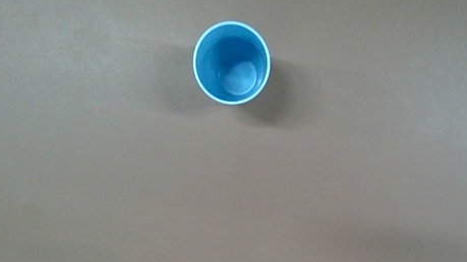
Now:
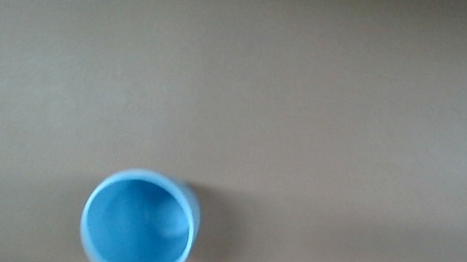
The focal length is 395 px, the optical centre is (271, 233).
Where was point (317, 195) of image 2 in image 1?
[348, 67]
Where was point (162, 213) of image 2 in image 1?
[230, 78]
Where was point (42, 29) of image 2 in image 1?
out of view
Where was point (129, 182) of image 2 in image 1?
[218, 38]
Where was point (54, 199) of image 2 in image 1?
[149, 64]
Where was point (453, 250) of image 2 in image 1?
[449, 116]
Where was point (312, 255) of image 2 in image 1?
[342, 115]
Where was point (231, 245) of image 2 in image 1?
[281, 105]
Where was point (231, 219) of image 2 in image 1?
[282, 84]
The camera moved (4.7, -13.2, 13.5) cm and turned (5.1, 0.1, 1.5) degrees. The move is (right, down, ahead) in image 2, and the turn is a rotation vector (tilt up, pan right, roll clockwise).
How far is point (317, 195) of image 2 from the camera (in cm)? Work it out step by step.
In image 1: (348, 67)
Lens distortion: small
Without the rotation = (348, 67) rotated by (-5.1, -0.1, -1.5) degrees = (341, 105)
Shift in y = 105 - 195 = -90 px
Pixels from centre = 105 - 233 = -128 px
Depth = (focal length · move down - pixels from centre · move ahead) / shift = (395 · (-13.2) - (-128) · 13.5) / (-90) = (-5214 - (-1728)) / (-90) = -3486 / (-90) = 38.7 cm
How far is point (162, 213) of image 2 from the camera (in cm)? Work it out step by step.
In image 1: (230, 78)
Lens distortion: small
Without the rotation = (230, 78) rotated by (-5.1, -0.1, -1.5) degrees = (227, 118)
Shift in y = 118 - 213 = -95 px
Pixels from centre = 118 - 233 = -115 px
Depth = (focal length · move down - pixels from centre · move ahead) / shift = (395 · (-13.2) - (-115) · 13.5) / (-95) = (-5214 - (-1552.5)) / (-95) = -3661.5 / (-95) = 38.5 cm
